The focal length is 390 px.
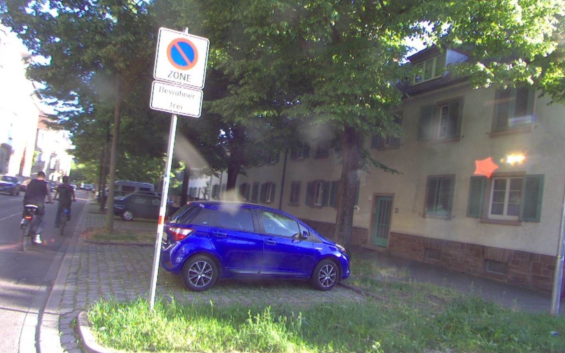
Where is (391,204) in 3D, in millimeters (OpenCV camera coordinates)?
(4779, 1181, 17321)

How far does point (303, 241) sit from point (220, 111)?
3.83 m

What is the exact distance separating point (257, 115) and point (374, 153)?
10600 millimetres

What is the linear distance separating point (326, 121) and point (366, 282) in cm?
351

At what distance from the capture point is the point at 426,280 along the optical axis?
1088 cm

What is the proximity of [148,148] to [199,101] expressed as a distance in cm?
2307

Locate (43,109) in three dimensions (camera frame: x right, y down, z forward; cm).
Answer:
(-1352, -366, 2247)

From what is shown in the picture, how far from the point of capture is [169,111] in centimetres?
474

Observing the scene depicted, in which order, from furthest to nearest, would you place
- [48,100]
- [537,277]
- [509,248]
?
[48,100], [509,248], [537,277]

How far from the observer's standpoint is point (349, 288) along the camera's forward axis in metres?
8.08

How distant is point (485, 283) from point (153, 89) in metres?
11.4

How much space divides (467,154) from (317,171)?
10.1 m

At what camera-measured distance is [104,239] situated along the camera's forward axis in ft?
38.6

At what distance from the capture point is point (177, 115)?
15.6 ft

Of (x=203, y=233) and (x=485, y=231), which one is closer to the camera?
(x=203, y=233)

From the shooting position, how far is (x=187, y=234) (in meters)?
6.35

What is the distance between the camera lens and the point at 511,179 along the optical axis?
1259 centimetres

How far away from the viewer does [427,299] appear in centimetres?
788

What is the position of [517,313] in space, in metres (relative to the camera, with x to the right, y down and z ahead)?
(4.45, 2.50, 7.38)

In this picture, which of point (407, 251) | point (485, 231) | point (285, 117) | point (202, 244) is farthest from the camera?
point (407, 251)

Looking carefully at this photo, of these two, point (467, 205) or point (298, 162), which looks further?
point (298, 162)

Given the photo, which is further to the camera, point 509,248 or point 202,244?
point 509,248

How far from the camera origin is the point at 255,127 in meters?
9.56
